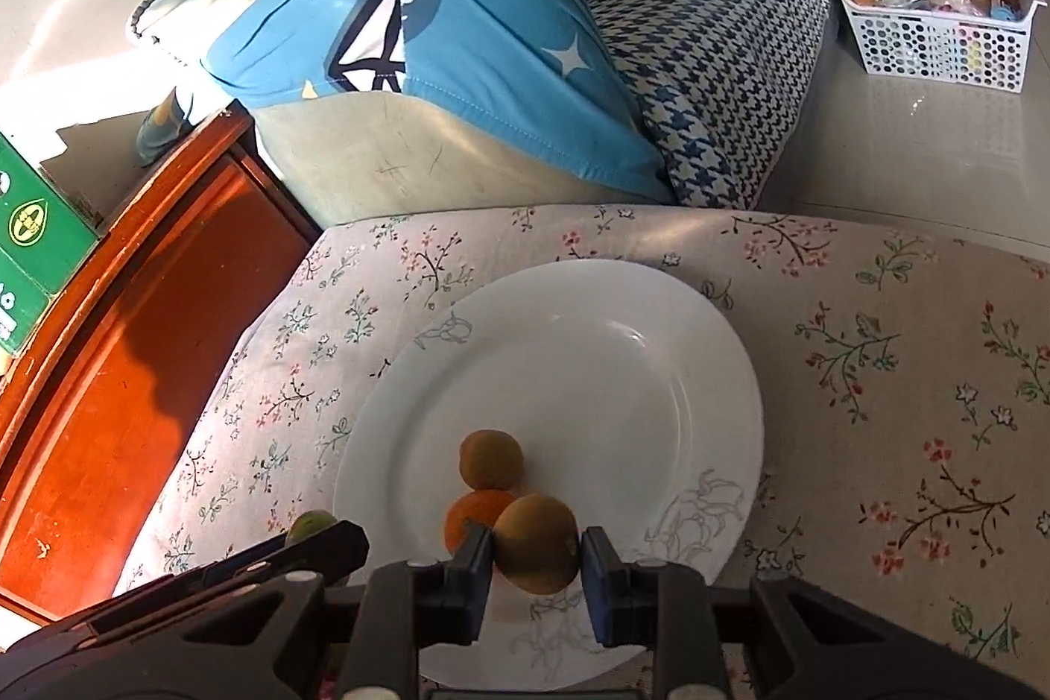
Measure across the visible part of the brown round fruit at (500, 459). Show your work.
True span: about 2.6 cm
Endpoints: (459, 459), (523, 459)
Span in pixels = 523 - 459 = 64 px
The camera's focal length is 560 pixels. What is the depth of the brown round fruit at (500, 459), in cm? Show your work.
Depth = focal length * true span / span in pixels = 560 * 2.6 / 64 = 22.8 cm
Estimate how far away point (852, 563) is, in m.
0.164
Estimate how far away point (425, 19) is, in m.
0.239
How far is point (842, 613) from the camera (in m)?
0.071
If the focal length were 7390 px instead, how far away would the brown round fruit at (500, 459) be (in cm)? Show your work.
Depth = focal length * true span / span in pixels = 7390 * 2.6 / 64 = 300.2 cm
